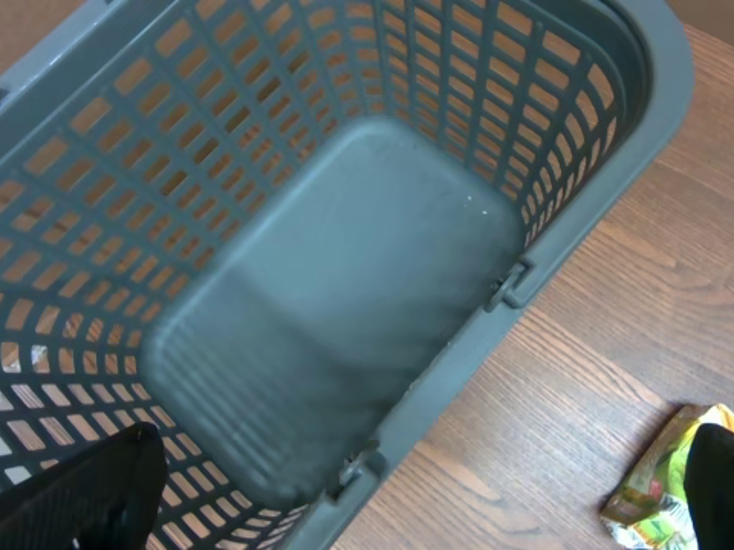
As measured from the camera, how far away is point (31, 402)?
370 millimetres

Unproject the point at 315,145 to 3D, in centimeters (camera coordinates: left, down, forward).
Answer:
(5.1, -13.3, 51.8)

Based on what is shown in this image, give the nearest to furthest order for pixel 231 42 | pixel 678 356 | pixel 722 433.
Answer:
pixel 722 433 < pixel 231 42 < pixel 678 356

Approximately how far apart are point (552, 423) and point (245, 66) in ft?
1.313

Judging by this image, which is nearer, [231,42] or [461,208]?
[231,42]

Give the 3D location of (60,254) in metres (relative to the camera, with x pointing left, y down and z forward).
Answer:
(0.214, -0.014, 0.369)

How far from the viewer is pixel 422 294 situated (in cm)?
47.6

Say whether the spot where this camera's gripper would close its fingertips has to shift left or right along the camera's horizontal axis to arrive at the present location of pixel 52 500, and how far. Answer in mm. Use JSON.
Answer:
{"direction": "left", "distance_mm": 51}

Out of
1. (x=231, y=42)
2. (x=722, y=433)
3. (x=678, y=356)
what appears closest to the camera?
(x=722, y=433)

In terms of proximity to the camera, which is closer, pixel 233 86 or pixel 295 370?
pixel 233 86

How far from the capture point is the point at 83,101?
31.3 centimetres

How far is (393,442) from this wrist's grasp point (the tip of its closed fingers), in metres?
0.094

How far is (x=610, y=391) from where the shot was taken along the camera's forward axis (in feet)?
1.452

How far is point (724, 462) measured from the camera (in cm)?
7.4

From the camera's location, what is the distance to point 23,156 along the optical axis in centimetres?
30.5

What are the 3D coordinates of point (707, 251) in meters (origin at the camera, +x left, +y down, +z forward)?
(-0.337, -0.024, 0.459)

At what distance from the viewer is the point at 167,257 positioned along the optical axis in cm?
46.2

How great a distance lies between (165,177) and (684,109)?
0.354m

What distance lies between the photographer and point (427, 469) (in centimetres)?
45.5

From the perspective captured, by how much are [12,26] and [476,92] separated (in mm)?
620

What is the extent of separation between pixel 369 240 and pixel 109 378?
0.260 meters

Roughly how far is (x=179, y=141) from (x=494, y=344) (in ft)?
1.005

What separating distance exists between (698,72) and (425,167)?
0.322 metres

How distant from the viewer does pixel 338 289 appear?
0.492 metres

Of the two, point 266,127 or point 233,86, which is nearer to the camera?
point 233,86

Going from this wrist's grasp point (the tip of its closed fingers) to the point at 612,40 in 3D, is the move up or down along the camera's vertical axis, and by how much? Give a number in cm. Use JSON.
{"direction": "up", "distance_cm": 14.8}

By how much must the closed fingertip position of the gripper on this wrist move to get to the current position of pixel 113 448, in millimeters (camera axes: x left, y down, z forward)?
(50, -6, -10)
